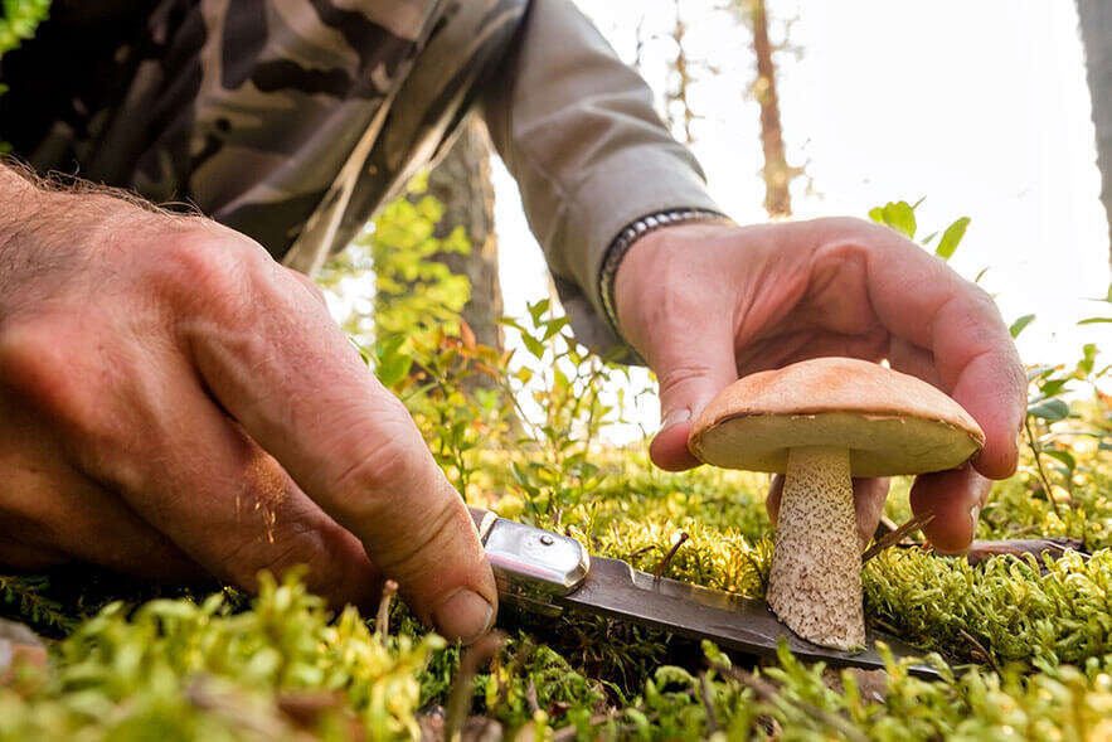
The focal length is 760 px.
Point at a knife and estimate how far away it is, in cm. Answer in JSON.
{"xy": [646, 599], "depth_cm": 19.4}
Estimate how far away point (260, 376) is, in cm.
16.2
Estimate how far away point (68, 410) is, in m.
0.158
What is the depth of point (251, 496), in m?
0.169
